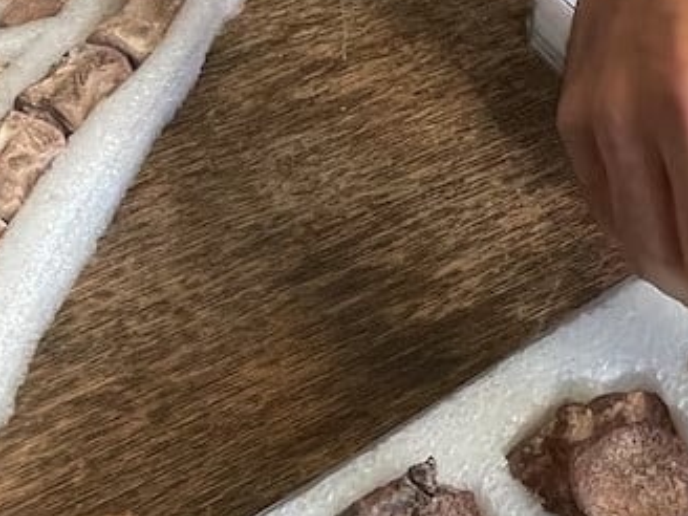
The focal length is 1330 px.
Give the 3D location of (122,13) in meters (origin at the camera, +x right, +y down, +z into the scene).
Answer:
(-0.16, -0.17, 0.95)

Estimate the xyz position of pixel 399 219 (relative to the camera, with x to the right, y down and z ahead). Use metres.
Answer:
(0.04, -0.03, 0.88)

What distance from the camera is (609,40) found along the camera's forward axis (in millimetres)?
580

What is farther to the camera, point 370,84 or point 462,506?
point 370,84

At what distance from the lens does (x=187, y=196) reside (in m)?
0.90

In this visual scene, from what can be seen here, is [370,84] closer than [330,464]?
No

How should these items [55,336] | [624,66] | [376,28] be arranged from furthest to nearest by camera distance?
[376,28], [55,336], [624,66]

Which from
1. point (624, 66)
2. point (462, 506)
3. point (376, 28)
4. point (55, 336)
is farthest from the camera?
point (376, 28)

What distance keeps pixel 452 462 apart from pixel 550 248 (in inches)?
7.9

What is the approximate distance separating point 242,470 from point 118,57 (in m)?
0.32

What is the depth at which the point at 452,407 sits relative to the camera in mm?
738

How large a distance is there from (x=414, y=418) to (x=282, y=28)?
37 centimetres

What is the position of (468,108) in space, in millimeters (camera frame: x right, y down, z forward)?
(88, -105, 943)

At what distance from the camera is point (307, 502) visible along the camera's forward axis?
704mm

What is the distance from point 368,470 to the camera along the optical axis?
0.72 m

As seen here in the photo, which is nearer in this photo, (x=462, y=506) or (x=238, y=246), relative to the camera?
(x=462, y=506)

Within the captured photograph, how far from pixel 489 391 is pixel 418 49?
32cm

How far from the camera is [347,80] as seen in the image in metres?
0.96

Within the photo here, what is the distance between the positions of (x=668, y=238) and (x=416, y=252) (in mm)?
279

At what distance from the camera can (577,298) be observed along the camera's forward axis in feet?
2.75

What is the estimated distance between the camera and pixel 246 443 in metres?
0.78

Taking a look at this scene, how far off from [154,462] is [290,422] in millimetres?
83

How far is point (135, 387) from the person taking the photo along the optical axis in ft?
2.65
